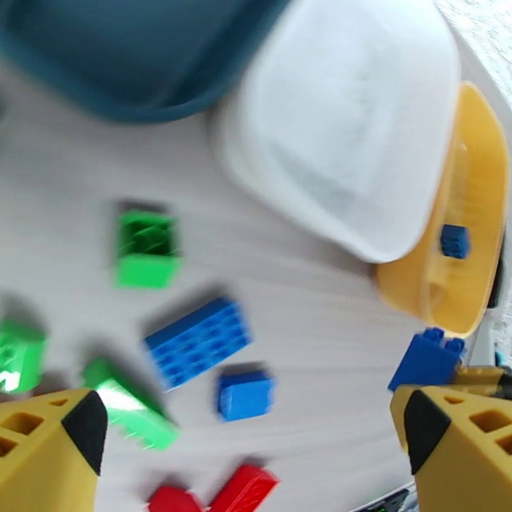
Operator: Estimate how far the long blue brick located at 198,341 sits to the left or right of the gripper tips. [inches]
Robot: left 1.1 in
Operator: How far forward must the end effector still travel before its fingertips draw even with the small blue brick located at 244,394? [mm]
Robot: around 104 mm
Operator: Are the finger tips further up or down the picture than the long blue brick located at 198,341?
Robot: down
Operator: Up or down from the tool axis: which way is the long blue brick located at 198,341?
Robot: down
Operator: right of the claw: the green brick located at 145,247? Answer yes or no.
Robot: no
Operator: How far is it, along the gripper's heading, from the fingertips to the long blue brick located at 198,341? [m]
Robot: around 0.102 m
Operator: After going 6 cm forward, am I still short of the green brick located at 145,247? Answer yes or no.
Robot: yes
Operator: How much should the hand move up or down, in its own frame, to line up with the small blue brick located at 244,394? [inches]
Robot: down 4.4 in
